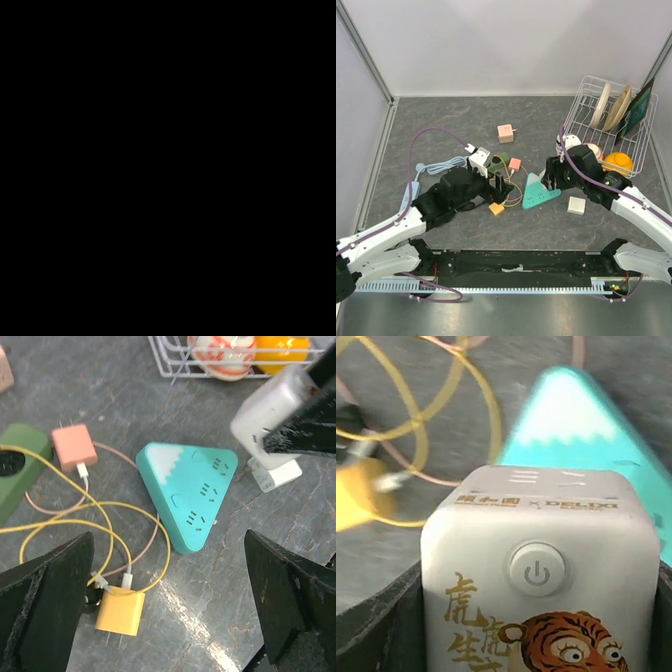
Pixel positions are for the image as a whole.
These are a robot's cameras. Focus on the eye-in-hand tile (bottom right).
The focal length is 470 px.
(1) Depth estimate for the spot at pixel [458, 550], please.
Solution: 11.0 cm.
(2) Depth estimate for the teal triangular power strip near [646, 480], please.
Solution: 25.0 cm.
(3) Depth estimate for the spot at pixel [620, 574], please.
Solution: 10.6 cm.
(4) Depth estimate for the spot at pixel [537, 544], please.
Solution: 10.7 cm.
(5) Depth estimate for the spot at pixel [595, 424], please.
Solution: 25.3 cm.
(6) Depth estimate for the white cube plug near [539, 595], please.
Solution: 10.9 cm.
